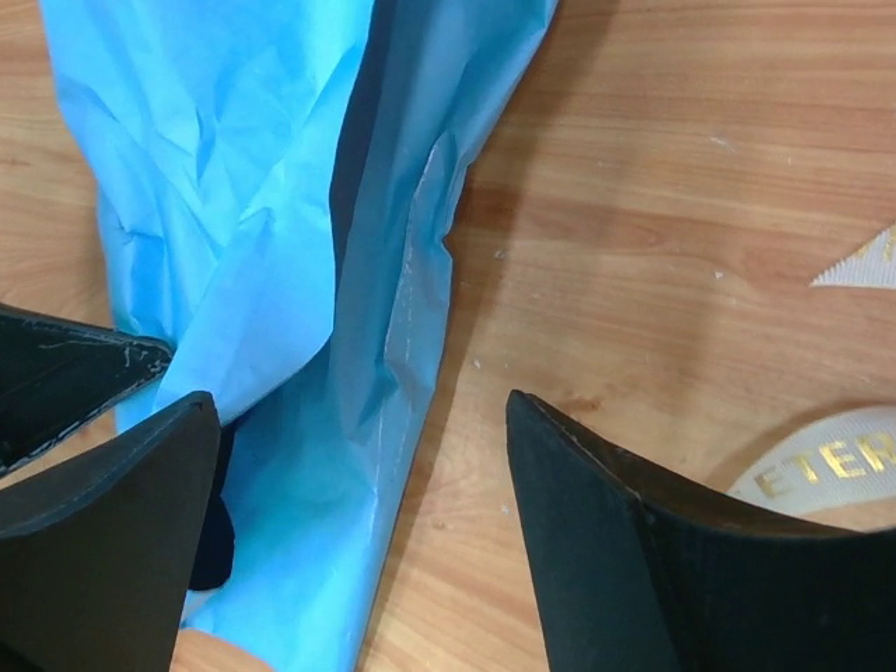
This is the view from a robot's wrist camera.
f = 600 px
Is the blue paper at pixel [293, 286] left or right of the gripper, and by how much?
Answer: My estimate is 1.6 centimetres to the left.
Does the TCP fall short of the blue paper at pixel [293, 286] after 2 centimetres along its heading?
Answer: Yes
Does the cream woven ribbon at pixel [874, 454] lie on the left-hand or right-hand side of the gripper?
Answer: Looks like right.
